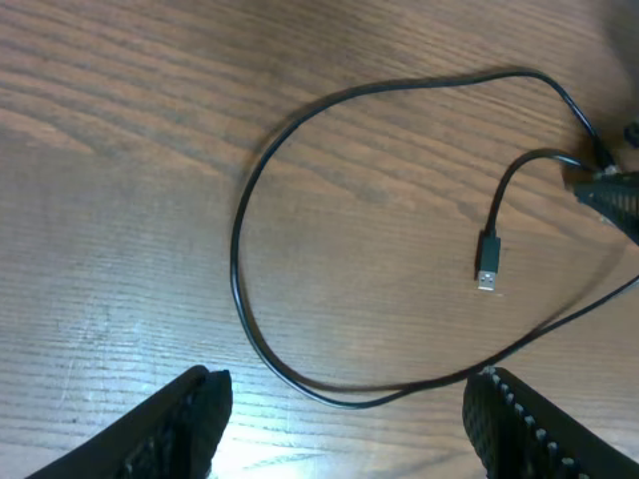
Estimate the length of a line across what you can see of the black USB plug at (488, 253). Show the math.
Real size ≈ 4.4 cm
Edges: (488, 233), (488, 290)
Size in the image = 290 - 233 = 57 px
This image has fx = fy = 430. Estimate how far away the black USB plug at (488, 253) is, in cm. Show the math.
Depth = focal length * real size / size in the image = 430 * 4.4 / 57 = 33.2 cm
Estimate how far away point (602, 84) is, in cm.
34.9
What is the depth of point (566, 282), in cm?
35.6
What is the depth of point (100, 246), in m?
0.255
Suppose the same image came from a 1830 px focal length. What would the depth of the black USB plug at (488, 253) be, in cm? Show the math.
Depth = focal length * real size / size in the image = 1830 * 4.4 / 57 = 141.3 cm
